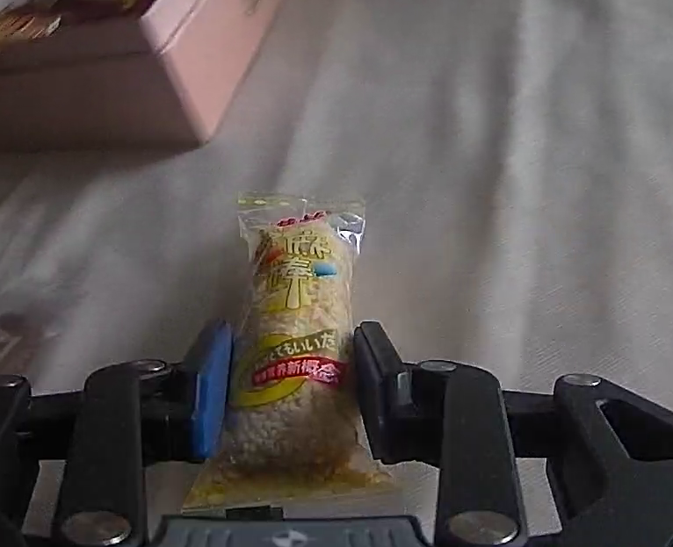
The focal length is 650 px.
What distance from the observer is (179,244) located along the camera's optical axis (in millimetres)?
245

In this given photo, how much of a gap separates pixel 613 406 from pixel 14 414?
3.29 inches

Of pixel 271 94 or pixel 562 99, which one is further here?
pixel 271 94

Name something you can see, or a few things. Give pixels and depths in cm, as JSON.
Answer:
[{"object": "yellow puffed-rice snack packet", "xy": [297, 334], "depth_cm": 13.0}]

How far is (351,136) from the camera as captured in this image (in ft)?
0.857

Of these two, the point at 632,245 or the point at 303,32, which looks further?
the point at 303,32

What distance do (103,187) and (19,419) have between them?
213 millimetres

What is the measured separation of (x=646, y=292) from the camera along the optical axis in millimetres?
184

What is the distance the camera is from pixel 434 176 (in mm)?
235

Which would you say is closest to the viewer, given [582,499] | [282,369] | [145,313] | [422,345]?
[582,499]

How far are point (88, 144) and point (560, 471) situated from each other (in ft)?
0.912

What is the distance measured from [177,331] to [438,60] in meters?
0.165

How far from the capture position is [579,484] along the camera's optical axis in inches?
3.04

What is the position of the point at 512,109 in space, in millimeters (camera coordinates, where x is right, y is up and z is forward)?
(71, 64, 249)

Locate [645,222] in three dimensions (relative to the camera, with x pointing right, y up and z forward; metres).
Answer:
(0.102, 0.014, 0.199)

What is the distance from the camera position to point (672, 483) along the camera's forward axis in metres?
0.065

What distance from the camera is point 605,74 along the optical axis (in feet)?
0.814

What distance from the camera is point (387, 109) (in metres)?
0.268
